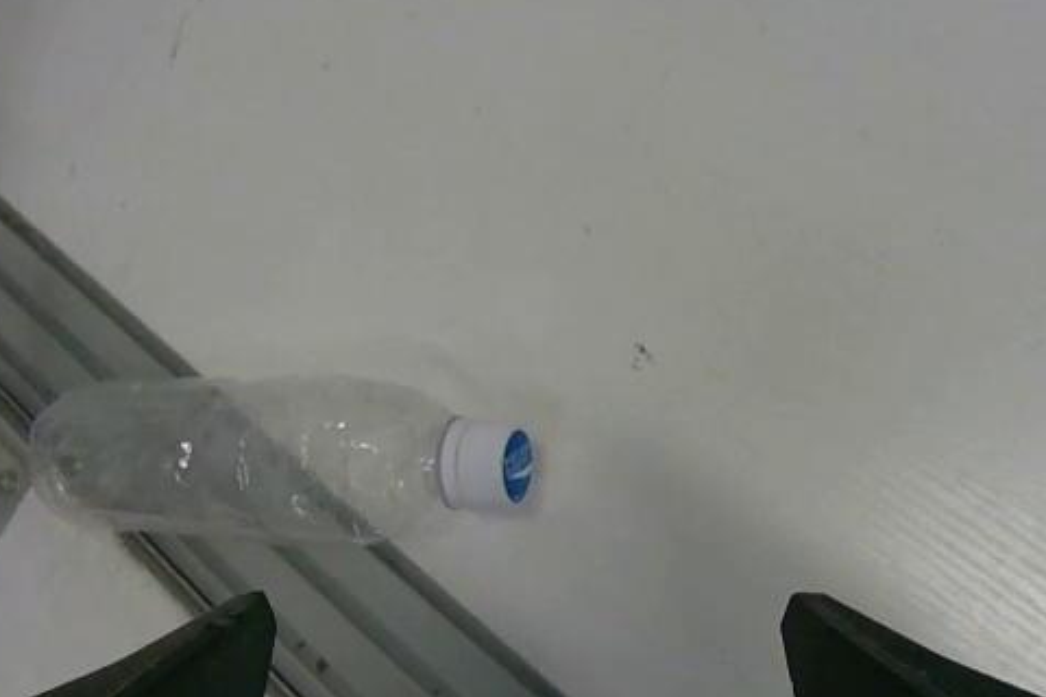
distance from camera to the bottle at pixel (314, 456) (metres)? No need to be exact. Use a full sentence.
From where the picture was taken, the bottle at pixel (314, 456) is about 0.30 metres away.
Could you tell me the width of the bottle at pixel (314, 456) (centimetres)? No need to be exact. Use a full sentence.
The bottle at pixel (314, 456) is roughly 6 centimetres across.
